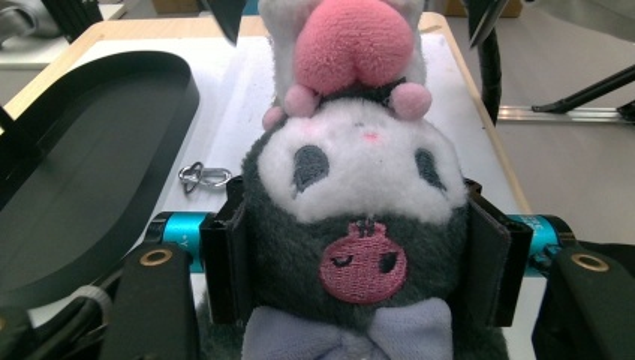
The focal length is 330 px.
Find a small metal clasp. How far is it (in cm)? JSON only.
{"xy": [195, 174], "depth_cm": 28.9}
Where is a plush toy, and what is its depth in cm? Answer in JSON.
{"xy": [355, 192], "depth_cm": 6.2}
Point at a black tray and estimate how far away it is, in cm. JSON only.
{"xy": [107, 122], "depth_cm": 35.0}
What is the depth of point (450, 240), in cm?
6.6
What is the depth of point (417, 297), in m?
0.063
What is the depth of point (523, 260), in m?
0.065
